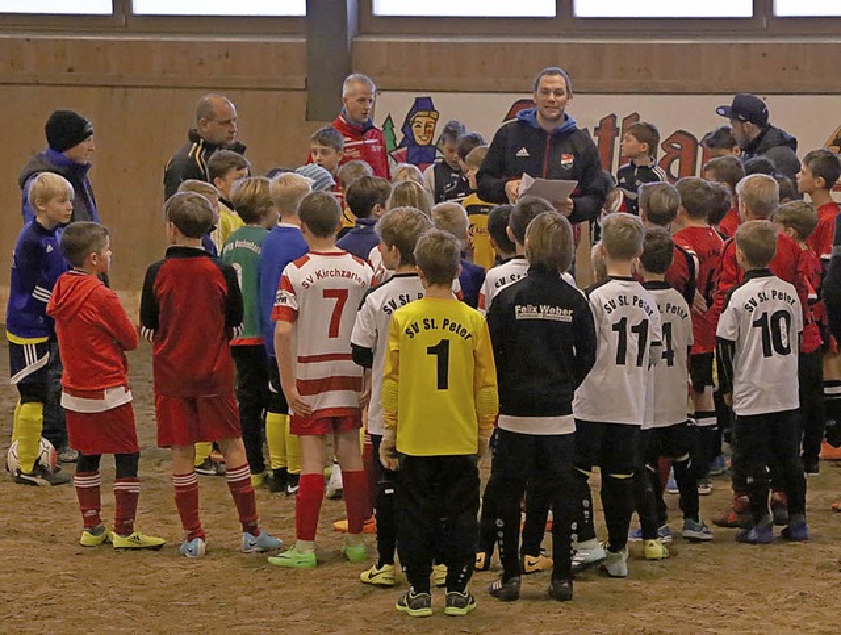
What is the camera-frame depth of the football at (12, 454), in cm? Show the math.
Edges: (5, 458), (56, 452)
True size across the view ≈ 27.4 cm
Size in pixels = √((56 - 5)² + (458 - 452)²) = 51 px
Focal length ≈ 2410 px
Distance = focal length · true size / size in pixels = 2410 · 27.4 / 51 = 1294.8 cm
